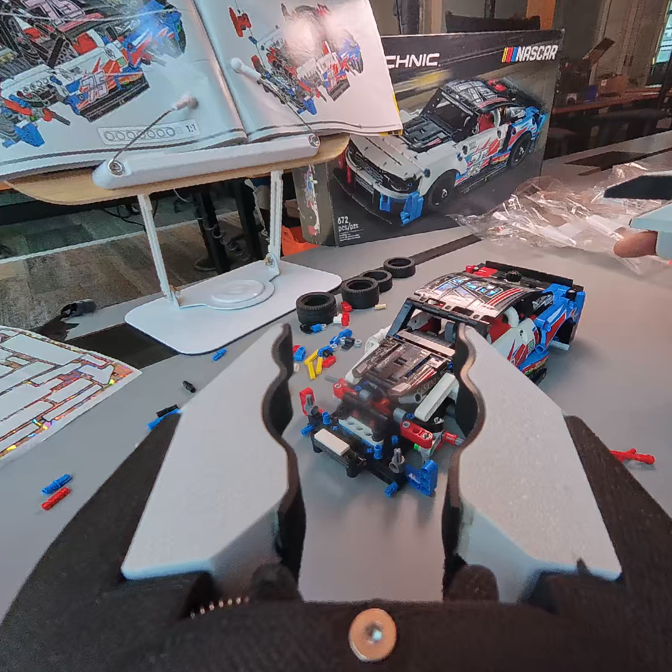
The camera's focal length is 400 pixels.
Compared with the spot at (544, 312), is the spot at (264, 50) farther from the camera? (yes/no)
Yes.
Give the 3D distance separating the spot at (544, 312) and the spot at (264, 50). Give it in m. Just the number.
0.359
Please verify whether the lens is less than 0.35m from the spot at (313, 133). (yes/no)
No.
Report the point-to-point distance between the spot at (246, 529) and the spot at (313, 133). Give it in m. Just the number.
0.439
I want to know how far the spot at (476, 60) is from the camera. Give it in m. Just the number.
0.574
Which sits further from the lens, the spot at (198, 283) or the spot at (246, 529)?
spot at (198, 283)
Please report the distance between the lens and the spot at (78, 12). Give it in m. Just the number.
0.345
